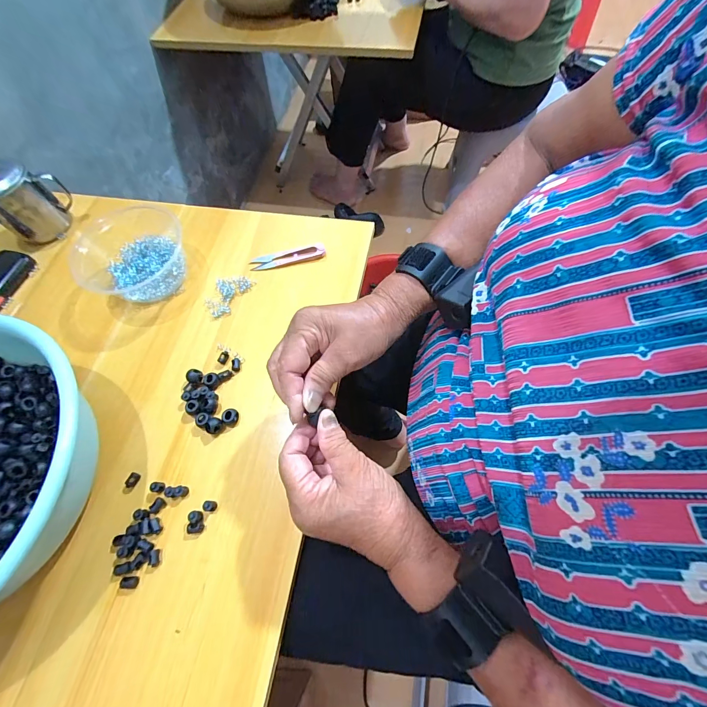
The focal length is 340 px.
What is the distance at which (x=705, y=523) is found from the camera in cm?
12.0

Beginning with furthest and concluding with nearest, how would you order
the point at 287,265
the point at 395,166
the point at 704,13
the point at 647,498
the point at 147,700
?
the point at 395,166, the point at 287,265, the point at 147,700, the point at 704,13, the point at 647,498

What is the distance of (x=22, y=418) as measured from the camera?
346 millimetres

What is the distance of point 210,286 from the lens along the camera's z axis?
44.8 centimetres

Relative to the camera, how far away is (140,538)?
0.323 meters

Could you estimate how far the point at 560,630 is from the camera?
6.09 inches

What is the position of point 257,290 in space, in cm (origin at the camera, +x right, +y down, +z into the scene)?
(-12.7, -8.3, 44.6)

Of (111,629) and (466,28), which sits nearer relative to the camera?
(111,629)

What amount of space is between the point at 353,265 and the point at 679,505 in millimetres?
406

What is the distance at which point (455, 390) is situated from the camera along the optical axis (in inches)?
10.32

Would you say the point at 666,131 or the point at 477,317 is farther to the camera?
the point at 477,317

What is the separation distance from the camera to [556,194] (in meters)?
0.199

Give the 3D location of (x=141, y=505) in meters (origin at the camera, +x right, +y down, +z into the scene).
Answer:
(-0.214, 0.153, 0.338)

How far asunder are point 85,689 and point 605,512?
41.9 cm

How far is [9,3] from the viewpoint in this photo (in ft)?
1.658

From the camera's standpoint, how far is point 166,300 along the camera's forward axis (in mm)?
444

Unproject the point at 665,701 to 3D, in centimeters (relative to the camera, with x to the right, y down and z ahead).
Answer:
(11.6, 12.9, 12.5)

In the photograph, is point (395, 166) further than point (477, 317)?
Yes

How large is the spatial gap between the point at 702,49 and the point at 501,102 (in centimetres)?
84.3

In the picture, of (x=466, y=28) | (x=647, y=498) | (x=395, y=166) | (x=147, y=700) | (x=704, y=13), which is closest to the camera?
(x=647, y=498)

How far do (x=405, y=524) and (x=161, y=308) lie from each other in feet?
1.295

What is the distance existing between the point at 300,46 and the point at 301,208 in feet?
1.764

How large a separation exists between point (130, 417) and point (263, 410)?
15.4 cm
